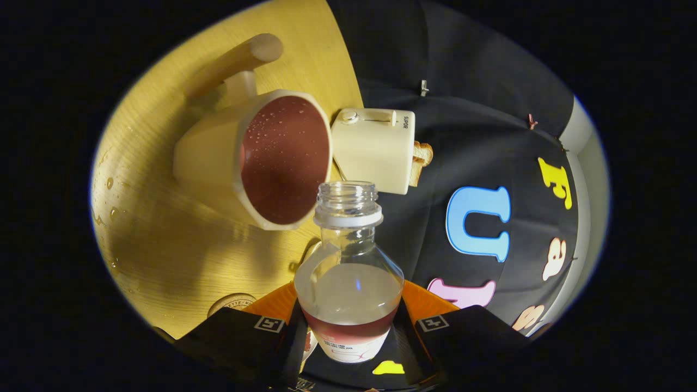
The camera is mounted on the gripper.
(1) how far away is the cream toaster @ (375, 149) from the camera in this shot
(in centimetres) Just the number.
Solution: 29.2
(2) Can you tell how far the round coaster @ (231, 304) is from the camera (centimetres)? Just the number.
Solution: 14.6
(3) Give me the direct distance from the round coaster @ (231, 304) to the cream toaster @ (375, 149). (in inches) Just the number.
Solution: 13.6
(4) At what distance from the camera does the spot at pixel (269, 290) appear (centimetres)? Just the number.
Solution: 22.1
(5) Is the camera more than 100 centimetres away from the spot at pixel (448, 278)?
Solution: Nope.
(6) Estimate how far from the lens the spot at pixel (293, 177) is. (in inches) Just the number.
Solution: 5.0
